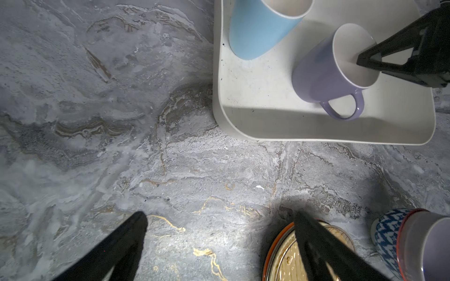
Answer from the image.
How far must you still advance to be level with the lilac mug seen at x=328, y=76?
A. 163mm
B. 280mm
A
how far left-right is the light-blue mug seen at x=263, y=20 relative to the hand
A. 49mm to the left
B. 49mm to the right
B
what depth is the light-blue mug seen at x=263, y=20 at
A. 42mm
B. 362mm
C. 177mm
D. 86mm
C
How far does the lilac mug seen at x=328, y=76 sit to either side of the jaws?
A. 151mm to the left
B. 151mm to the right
B
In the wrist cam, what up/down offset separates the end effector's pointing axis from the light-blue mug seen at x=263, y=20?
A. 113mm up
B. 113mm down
A
